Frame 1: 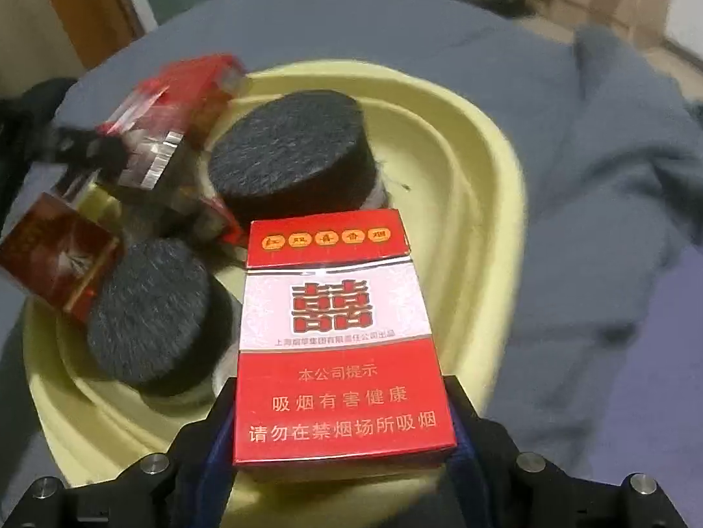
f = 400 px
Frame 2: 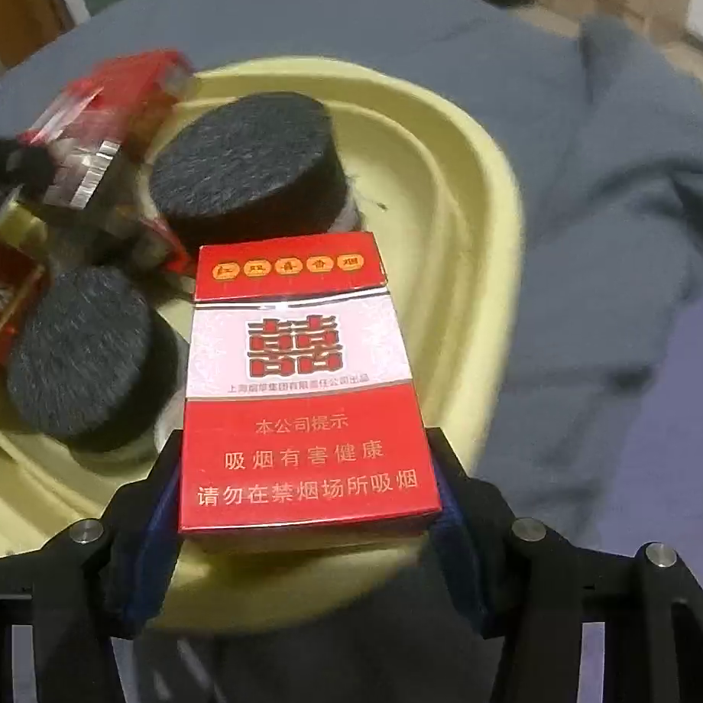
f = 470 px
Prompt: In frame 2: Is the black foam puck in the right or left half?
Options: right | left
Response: left

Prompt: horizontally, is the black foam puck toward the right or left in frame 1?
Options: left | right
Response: left

